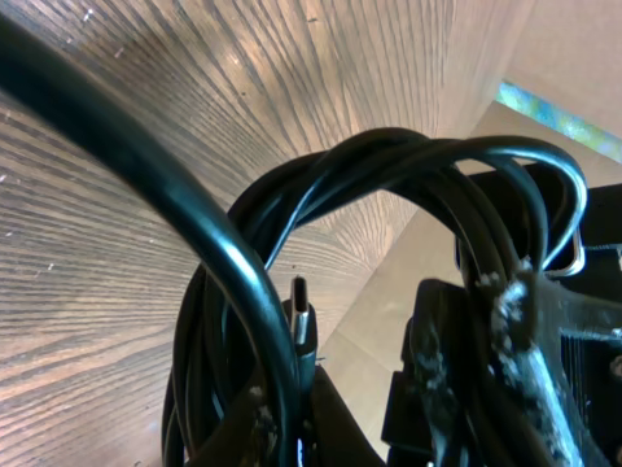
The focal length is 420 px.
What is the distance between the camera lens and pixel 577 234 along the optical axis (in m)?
0.150

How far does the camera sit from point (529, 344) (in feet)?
0.270

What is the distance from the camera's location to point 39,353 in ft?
0.488

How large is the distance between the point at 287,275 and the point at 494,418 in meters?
0.284

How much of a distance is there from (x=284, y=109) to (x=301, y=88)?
1.3cm

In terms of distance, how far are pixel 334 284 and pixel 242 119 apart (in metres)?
0.435

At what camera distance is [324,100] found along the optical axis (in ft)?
0.740

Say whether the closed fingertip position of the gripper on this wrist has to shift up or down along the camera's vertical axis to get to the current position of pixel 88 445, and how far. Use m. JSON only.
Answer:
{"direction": "down", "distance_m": 0.084}

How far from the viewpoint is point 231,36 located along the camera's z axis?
0.139m

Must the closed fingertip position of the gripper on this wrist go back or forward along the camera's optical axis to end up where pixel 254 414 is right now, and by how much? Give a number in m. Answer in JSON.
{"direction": "back", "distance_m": 0.027}

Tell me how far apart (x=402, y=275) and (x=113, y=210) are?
823mm

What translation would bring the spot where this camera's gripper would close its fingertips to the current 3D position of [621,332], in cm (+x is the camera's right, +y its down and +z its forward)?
(8.6, -0.8, 1.8)

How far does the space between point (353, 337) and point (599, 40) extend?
664 millimetres

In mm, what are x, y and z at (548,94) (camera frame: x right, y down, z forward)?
(437, -257, 786)

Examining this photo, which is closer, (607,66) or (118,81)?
(118,81)

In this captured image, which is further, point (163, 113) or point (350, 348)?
point (350, 348)

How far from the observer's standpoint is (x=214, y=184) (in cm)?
18.3

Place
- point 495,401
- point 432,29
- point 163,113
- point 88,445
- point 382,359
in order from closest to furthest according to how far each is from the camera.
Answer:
point 495,401
point 163,113
point 88,445
point 432,29
point 382,359

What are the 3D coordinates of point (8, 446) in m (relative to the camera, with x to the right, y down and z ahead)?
(-0.123, 0.087, 0.165)

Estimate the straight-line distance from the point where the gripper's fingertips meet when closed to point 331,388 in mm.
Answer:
19

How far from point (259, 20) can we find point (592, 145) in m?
0.911

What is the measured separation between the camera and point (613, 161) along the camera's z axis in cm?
84.0

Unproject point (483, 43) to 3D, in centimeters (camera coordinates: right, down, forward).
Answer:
(19.5, -21.4, 48.0)

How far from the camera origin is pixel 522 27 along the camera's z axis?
64.1 centimetres

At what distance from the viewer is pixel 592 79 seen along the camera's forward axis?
687mm

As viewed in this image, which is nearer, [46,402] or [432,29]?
[46,402]

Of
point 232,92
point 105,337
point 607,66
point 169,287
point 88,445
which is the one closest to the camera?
point 232,92
